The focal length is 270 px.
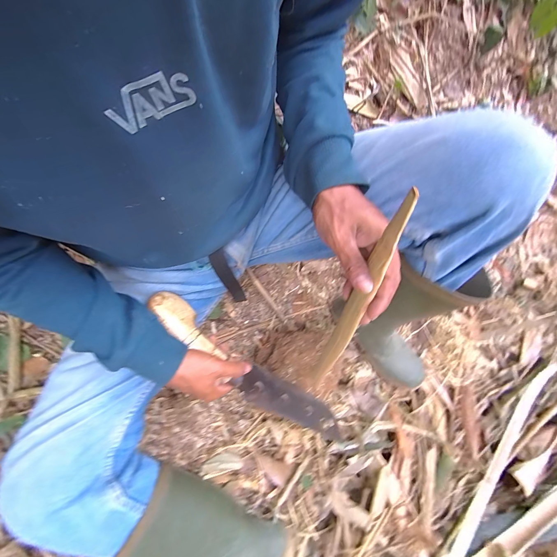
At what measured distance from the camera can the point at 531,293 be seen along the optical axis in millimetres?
745

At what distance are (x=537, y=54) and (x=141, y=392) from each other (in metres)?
1.50

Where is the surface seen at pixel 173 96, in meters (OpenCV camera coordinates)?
(-0.071, -0.123, 0.186)

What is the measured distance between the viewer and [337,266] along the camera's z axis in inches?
26.11

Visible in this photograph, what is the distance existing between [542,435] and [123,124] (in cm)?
118.5

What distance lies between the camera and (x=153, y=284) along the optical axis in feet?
1.35

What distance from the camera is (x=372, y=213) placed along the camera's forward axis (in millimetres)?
260

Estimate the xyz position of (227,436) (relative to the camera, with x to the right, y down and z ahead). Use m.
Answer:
(-0.100, 0.308, 0.535)

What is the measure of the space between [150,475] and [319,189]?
50.2 cm

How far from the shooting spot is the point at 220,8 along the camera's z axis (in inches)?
6.64

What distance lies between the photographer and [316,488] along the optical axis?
22.47 inches

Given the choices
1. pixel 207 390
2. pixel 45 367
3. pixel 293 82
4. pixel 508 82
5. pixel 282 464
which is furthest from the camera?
pixel 508 82

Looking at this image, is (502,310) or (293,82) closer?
(293,82)

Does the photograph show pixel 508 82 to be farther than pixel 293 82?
Yes

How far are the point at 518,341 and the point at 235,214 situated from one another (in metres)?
0.80

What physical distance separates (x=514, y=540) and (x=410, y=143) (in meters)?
0.89

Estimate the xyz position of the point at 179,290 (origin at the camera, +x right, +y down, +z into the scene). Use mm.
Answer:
(-153, 18, 424)

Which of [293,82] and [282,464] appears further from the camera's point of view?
[282,464]

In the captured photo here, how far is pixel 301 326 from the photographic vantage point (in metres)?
0.61

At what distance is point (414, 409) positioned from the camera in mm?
604

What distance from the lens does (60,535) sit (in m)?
0.35

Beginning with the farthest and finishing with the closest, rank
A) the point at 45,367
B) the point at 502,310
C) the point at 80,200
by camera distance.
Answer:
the point at 502,310 > the point at 45,367 > the point at 80,200

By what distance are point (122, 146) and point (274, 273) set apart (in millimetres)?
431
